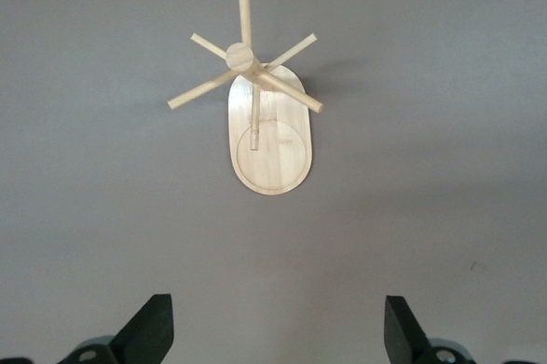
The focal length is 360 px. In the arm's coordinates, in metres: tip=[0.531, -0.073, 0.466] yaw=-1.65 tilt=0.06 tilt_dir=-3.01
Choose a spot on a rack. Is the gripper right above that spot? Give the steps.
Rack: pixel (251, 63)
Going straight down, the gripper lands at: (292, 178)
Error right in the image: about -0.029 m
Error up in the image: about 0.142 m
Image right, in the arm's axes = (cos(yaw), sin(yaw)) = (cos(-1.65), sin(-1.65)) = (-0.079, -0.997)
Image up, in the arm's axes = (-sin(yaw), cos(yaw)) = (0.997, -0.079)
Move = error right * image right + error up * image up = -0.029 * (-0.079, -0.997) + 0.142 * (0.997, -0.079) = (0.144, 0.018) m
Target = tip + move = (0.531, -0.073) + (0.144, 0.018) = (0.675, -0.055) m
Length of the move = sqrt(0.144^2 + 0.018^2) = 0.145 m
Lined up (within 0.02 m)? 0.145 >= 0.02, so no
